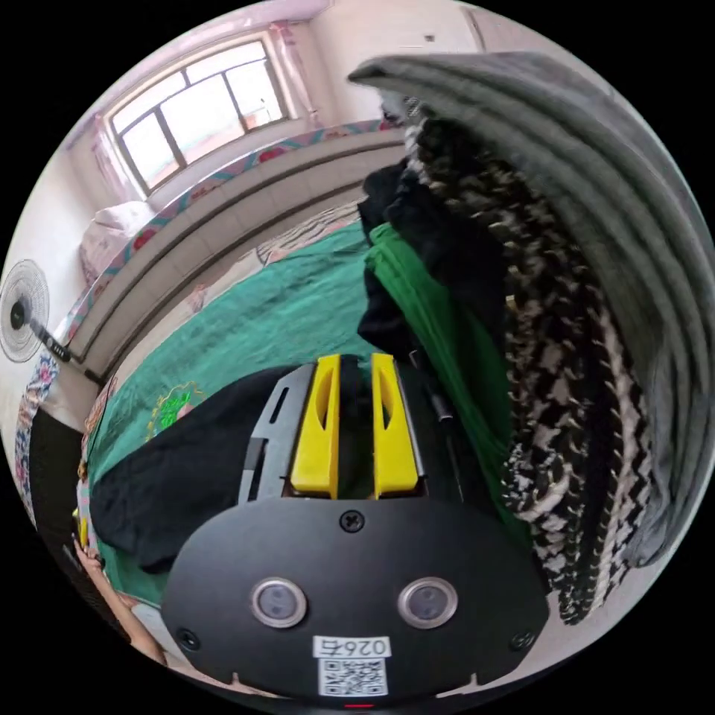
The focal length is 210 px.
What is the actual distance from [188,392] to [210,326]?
1.413 ft

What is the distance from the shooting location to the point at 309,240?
4.429 feet

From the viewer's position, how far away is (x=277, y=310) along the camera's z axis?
104.6 cm

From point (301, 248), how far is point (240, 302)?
1.783ft

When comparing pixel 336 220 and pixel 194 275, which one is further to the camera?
pixel 194 275

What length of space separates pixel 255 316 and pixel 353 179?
3021 millimetres

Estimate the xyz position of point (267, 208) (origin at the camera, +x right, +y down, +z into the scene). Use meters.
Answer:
(-1.231, -2.152, 2.238)

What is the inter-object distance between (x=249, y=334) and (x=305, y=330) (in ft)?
1.088

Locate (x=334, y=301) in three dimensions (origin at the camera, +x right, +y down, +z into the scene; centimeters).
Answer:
(-11.1, -31.3, 98.3)

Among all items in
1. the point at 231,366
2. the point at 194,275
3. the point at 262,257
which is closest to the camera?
the point at 231,366

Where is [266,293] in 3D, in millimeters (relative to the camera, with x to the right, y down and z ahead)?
(-535, -425, 1117)

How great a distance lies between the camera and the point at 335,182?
2.411 m

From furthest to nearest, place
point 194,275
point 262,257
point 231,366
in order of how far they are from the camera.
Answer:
1. point 194,275
2. point 262,257
3. point 231,366

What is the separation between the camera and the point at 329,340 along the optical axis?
87.6 centimetres

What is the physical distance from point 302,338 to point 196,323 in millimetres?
897

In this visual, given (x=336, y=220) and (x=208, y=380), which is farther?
(x=336, y=220)

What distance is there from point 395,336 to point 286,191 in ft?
9.997

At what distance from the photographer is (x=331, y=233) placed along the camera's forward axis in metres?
1.279

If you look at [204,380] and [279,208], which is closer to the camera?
[204,380]

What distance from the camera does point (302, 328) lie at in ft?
3.082

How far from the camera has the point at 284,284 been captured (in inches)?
43.96

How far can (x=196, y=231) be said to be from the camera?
6.209 feet

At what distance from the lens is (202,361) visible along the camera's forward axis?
3.298ft
